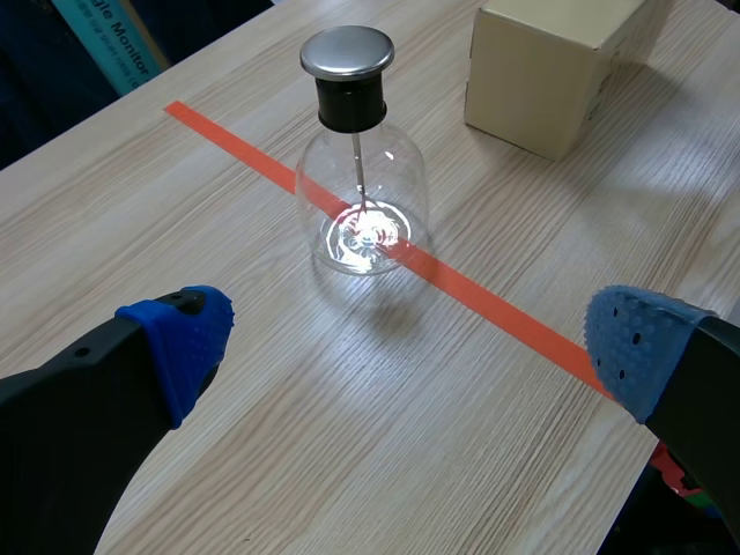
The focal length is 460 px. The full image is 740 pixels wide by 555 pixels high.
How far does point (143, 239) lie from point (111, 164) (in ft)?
0.38

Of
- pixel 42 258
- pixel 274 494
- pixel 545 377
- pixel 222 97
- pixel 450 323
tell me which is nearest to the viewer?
pixel 274 494

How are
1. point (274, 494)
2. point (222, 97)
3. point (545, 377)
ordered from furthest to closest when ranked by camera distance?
point (222, 97), point (545, 377), point (274, 494)

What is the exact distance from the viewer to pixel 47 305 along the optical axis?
0.36 meters

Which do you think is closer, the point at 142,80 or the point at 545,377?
the point at 545,377

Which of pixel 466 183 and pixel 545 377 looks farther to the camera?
pixel 466 183

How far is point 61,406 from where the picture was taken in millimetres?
66

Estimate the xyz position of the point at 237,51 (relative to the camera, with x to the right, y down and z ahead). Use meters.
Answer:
(-0.160, -0.278, 0.531)

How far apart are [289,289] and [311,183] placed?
3.48 inches

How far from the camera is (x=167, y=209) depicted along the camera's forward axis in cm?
40.0

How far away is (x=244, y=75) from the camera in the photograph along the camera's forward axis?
0.50 metres

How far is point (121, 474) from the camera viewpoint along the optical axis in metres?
0.08

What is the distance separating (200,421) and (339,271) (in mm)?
139

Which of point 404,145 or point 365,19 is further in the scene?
point 365,19

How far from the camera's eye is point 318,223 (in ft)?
0.99

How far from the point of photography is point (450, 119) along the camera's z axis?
426mm

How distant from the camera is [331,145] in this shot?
10.71 inches

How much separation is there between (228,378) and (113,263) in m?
0.16

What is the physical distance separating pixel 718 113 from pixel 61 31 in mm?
662

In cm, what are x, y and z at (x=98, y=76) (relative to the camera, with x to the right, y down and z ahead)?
(-32.2, -24.7, 52.7)

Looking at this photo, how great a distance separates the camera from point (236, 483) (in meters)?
0.27

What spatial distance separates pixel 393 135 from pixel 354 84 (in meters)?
0.06

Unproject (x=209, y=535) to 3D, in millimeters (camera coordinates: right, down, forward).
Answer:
(-94, 142, 257)
